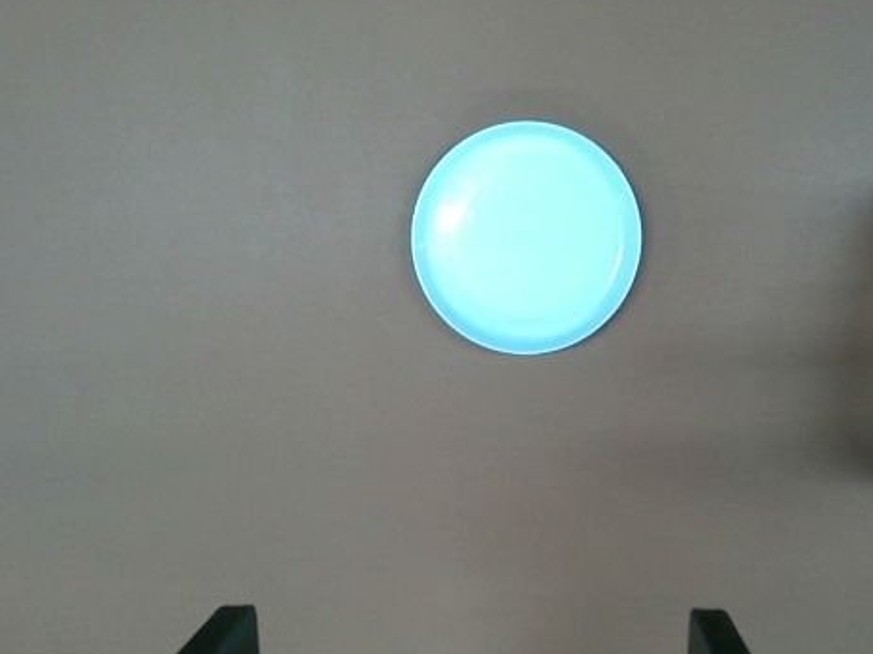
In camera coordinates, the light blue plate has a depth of 59.9 centimetres.
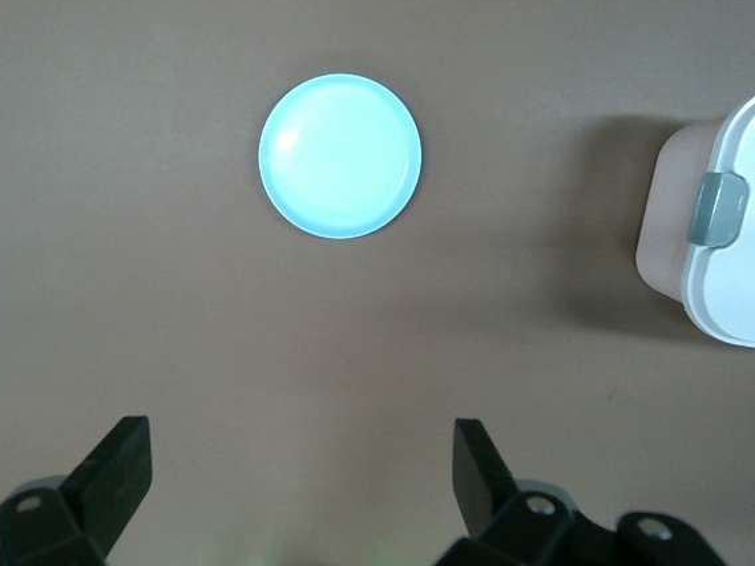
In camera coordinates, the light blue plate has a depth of 59.7 centimetres.
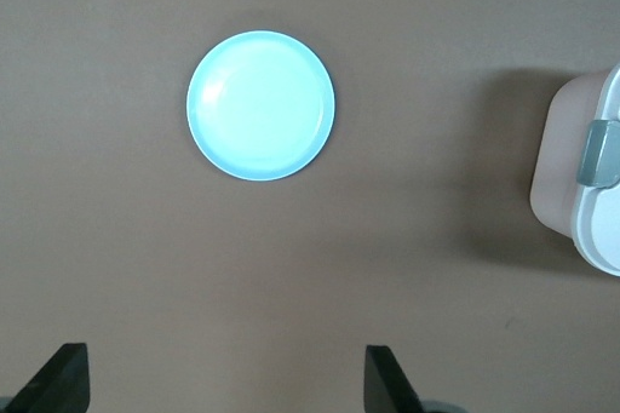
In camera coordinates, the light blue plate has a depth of 59.8 centimetres.
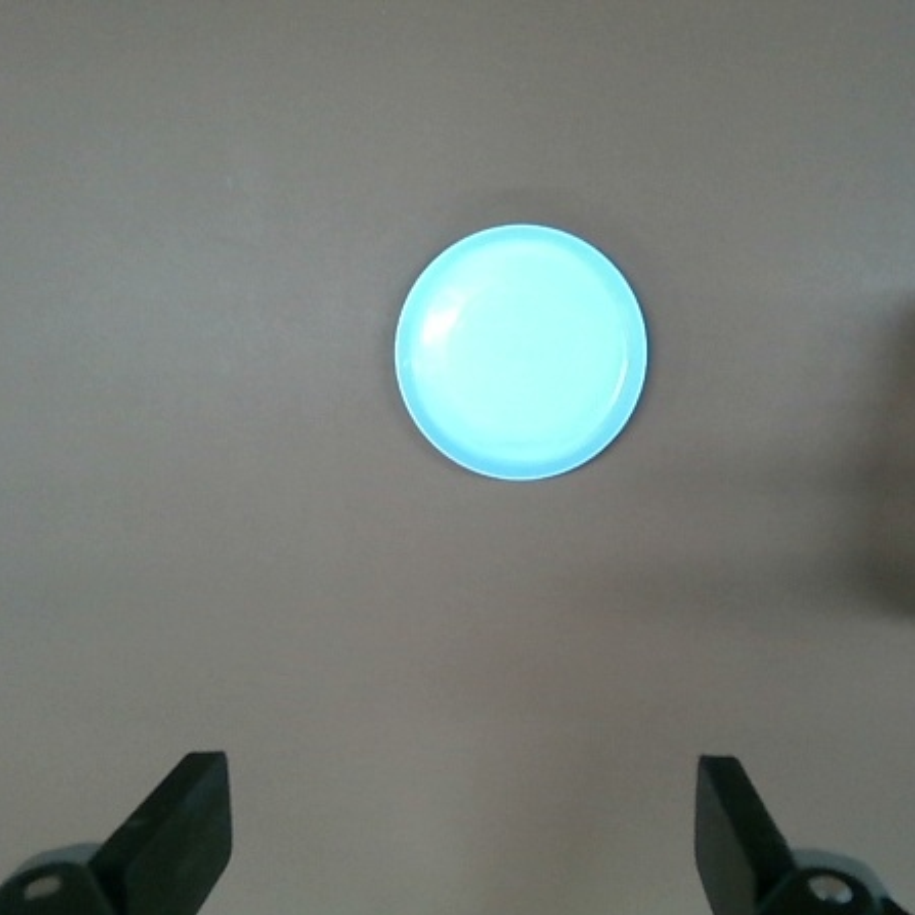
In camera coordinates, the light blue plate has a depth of 59.2 centimetres.
